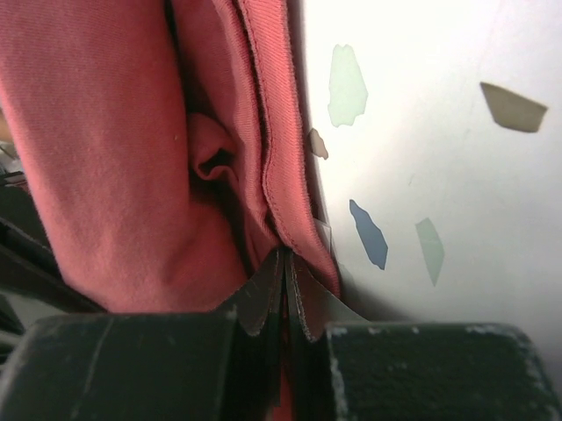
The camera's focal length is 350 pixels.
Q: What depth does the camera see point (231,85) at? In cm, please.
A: Roughly 11.1 cm.
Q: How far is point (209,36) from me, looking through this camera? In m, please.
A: The camera is 0.109 m from point (209,36).
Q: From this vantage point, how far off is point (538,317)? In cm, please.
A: 5.5 cm.
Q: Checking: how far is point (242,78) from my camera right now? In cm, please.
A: About 10.5 cm.
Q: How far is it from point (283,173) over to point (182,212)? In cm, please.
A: My estimate is 3.8 cm.
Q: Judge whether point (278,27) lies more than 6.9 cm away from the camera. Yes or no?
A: Yes.
